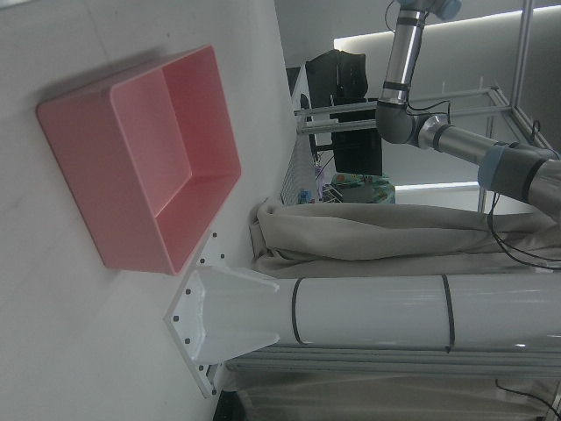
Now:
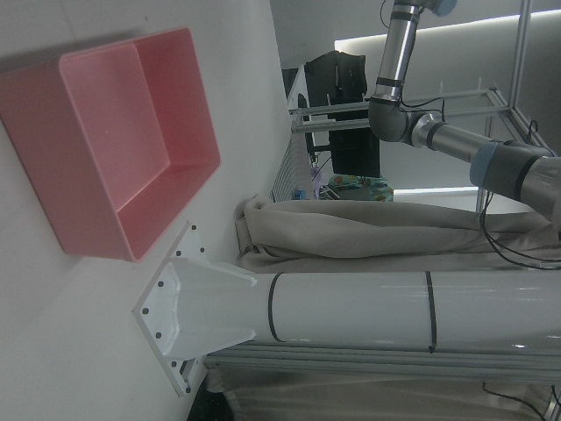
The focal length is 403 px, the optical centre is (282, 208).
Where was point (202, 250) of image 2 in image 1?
[222, 256]
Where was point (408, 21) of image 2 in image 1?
[414, 26]
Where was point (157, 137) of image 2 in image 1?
[180, 149]
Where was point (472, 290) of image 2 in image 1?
[487, 293]
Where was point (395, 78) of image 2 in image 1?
[402, 82]
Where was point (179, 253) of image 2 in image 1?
[202, 260]
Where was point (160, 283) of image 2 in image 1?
[188, 291]
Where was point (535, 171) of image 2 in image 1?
[542, 174]
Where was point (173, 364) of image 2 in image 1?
[201, 368]
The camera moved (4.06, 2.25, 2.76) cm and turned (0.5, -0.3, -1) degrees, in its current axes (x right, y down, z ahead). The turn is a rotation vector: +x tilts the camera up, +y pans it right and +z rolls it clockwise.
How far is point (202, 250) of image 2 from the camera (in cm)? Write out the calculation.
Same point in image 1: (222, 256)
Lens distortion: small
Without the rotation = (222, 256) rotated by (-0.5, 0.3, 1) degrees = (223, 258)
Disparity in x = 223 − 202 = 21 px
Pixels from centre = 223 − 282 = -59 px
Depth = (focal length × move right − pixels from centre × move ahead) / disparity = (403 × 4.06 − (-59) × 2.76) / 21 = (1636.18 − (-162.84)) / 21 = 1799.02 / 21 = 85.7 cm
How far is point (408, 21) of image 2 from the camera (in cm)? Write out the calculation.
Same point in image 1: (414, 26)
Lens distortion: small
Without the rotation = (414, 26) rotated by (-0.5, 0.3, 1) degrees = (419, 32)
Disparity in x = 419 − 408 = 11 px
Pixels from centre = 419 − 282 = 137 px
Depth = (focal length × move right − pixels from centre × move ahead) / disparity = (403 × 4.06 − 137 × 2.76) / 11 = (1636.18 − 378.12) / 11 = 1258.06 / 11 = 114.4 cm
